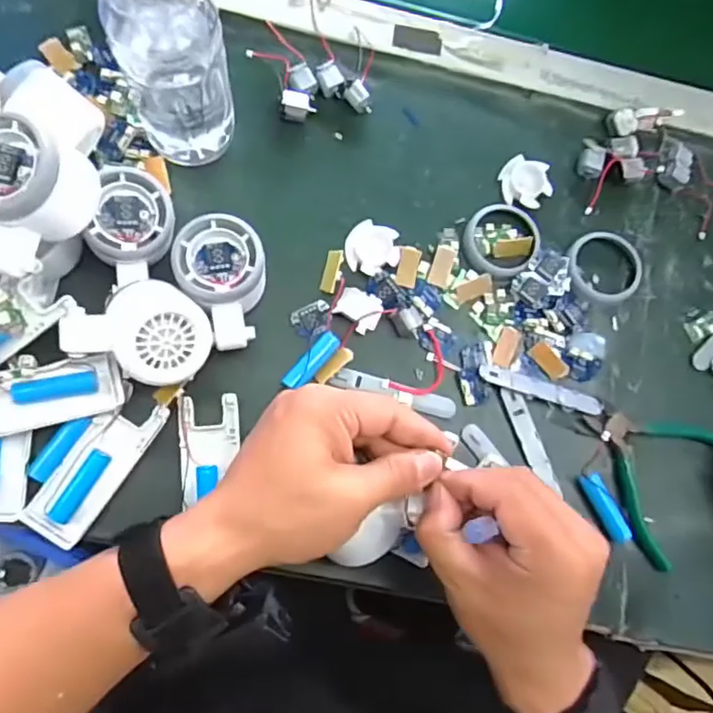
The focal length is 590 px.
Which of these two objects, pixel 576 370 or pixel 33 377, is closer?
pixel 33 377

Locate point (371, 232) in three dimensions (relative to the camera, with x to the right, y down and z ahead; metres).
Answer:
(0.011, -0.092, 0.437)

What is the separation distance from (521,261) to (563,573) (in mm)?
241

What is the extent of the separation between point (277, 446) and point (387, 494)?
0.211ft

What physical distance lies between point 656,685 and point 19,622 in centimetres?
77.0

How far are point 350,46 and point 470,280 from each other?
21.2cm

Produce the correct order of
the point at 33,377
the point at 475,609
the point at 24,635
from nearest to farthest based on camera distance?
the point at 24,635 < the point at 475,609 < the point at 33,377

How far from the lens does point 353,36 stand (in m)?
0.473

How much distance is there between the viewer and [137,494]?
1.284 ft

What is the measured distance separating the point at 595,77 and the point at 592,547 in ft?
1.281

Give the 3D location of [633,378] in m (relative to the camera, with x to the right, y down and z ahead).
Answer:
(0.211, 0.017, 0.452)

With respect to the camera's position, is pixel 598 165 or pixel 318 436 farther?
pixel 598 165

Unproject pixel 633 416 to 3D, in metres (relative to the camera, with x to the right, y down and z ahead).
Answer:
(0.210, 0.045, 0.449)

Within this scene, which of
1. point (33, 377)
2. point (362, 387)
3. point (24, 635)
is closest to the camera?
point (24, 635)

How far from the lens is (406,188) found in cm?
46.5

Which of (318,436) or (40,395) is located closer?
(318,436)

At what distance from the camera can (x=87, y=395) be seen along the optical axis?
38.7 cm

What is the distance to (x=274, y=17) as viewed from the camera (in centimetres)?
46.3

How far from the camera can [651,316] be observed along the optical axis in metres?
0.458

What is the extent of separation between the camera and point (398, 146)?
468mm

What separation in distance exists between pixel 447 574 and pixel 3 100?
0.385 meters

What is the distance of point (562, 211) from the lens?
46.9cm

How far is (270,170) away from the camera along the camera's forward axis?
45.5 cm
